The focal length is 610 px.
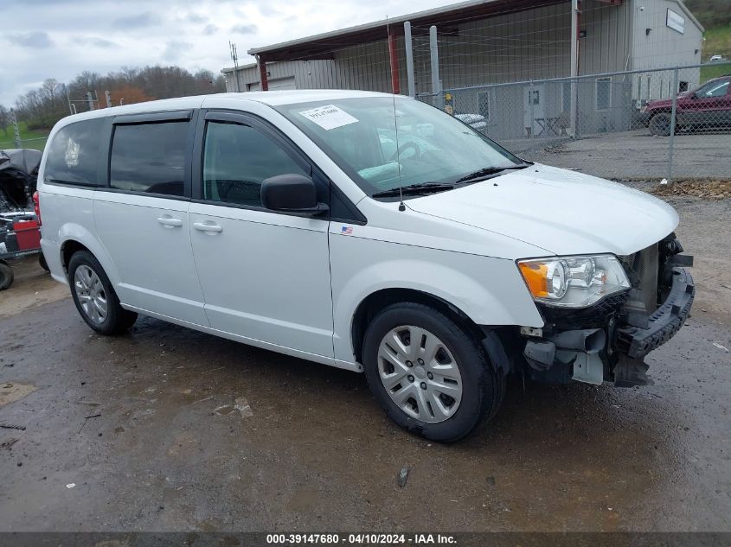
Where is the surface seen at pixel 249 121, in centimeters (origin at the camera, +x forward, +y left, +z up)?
(378, 71, 94)

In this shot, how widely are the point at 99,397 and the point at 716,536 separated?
3.74 meters

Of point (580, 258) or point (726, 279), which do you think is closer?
point (580, 258)

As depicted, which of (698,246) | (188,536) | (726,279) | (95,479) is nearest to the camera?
(188,536)

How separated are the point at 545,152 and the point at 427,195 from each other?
10.8m

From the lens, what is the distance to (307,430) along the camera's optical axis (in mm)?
3600

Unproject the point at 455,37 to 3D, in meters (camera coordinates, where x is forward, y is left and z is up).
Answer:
(27.05, -3.96, 10.39)

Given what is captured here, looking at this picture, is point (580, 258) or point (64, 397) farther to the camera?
point (64, 397)

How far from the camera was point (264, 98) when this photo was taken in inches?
155

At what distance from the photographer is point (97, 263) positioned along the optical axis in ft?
16.7

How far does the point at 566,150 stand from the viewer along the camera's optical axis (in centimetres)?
1316

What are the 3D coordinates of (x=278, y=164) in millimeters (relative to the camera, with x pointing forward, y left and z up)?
(3639, 512, 645)

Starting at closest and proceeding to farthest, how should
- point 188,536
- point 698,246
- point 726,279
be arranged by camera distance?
point 188,536 < point 726,279 < point 698,246

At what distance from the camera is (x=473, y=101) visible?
13047mm

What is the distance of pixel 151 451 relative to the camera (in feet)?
11.5

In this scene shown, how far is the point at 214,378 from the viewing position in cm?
440

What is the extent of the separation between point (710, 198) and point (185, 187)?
7841 millimetres

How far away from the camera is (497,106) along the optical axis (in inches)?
584

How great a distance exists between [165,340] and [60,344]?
0.99 m

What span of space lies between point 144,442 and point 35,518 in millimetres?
729

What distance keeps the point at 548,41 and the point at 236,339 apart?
23.3 meters

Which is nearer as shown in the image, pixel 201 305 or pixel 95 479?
pixel 95 479

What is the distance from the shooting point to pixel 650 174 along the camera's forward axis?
35.4 feet
